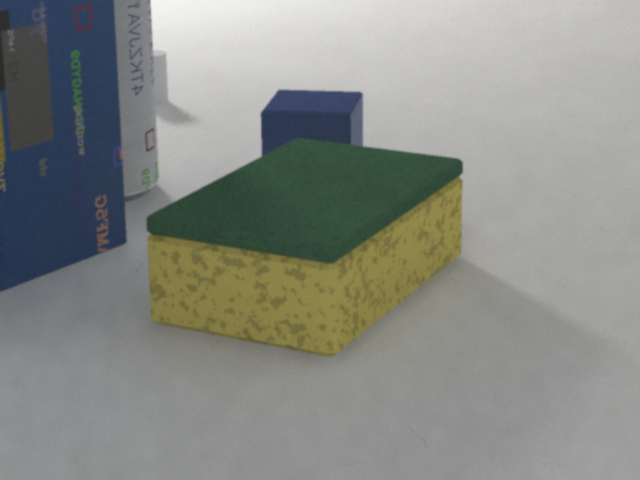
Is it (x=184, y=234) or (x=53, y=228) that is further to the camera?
(x=53, y=228)

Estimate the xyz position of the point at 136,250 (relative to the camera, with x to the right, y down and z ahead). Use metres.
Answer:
(-0.071, 0.004, 0.608)

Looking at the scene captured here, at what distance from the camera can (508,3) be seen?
1.075 metres

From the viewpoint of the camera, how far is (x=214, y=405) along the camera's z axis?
0.476 meters

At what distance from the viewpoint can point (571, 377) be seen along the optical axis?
1.616 ft

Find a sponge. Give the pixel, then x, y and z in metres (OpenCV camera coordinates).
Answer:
[304, 244], at (-0.005, 0.001, 0.499)

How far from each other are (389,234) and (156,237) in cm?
7.8

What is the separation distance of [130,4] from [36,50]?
0.089 metres

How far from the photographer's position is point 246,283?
51.3 centimetres

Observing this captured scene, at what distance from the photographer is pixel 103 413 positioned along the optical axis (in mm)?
471

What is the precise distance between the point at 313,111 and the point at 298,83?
21.0 centimetres

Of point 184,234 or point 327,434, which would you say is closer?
point 327,434

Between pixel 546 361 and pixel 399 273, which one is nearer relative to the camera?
pixel 546 361

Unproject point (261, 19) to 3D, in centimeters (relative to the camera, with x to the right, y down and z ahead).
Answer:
(-3.8, -14.4, 103.2)

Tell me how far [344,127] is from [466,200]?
6.0cm

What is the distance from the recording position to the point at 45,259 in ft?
1.907

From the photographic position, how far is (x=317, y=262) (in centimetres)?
50.0

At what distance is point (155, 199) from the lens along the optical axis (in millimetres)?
669
